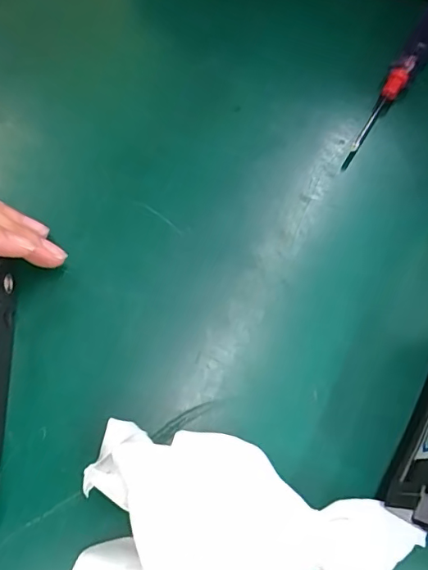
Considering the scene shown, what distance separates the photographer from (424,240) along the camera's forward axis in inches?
11.05

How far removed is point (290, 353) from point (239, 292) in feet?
0.127

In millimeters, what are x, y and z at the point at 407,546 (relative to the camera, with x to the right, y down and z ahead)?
(80, 109, 210)

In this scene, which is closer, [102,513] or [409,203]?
[102,513]

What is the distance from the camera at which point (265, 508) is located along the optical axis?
20.0 cm

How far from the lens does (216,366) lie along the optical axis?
238 mm

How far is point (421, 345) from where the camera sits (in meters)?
0.256

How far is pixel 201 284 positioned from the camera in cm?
25.4

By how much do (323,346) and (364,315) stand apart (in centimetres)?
2.9

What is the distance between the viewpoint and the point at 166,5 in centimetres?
44.2

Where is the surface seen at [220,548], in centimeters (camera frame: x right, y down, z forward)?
(0.3, 10.5, 19.8)

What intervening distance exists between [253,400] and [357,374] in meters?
0.054

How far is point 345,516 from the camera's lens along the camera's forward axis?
0.682 ft

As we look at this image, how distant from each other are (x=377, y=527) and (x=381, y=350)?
8.3 cm

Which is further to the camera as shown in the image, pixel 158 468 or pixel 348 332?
pixel 348 332

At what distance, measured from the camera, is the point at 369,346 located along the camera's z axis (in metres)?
0.256

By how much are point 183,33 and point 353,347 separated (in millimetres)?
338

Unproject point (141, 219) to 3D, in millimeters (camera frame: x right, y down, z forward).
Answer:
(-37, -34, 265)

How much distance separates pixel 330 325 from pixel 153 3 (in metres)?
0.339

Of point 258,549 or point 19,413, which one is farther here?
point 19,413

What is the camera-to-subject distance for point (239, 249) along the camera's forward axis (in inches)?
10.37

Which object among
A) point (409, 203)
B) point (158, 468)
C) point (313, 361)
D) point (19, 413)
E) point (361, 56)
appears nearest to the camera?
point (158, 468)

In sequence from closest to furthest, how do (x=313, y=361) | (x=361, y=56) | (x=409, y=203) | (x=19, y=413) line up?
(x=19, y=413), (x=313, y=361), (x=409, y=203), (x=361, y=56)
